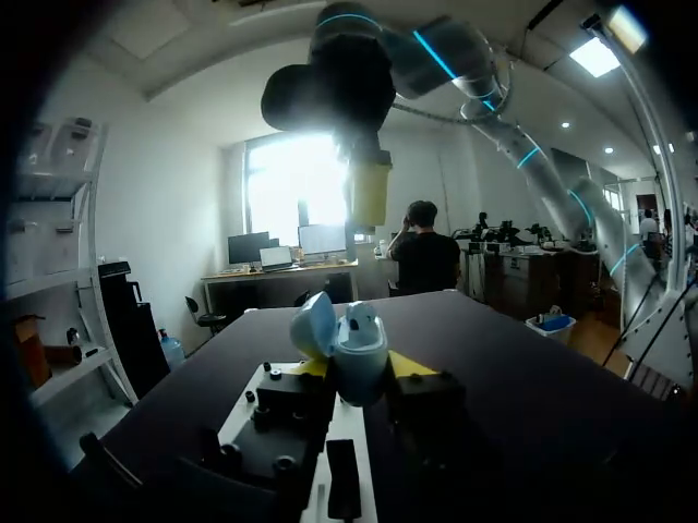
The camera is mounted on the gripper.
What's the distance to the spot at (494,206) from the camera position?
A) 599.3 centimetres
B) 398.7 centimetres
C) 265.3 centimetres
C
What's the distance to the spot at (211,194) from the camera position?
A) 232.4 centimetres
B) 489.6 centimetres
A
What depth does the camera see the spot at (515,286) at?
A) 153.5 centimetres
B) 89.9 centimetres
A
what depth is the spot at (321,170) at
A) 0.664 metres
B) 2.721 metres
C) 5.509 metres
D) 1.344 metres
B
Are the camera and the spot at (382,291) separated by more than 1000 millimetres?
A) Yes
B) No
A
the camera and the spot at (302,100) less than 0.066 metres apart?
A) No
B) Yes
A
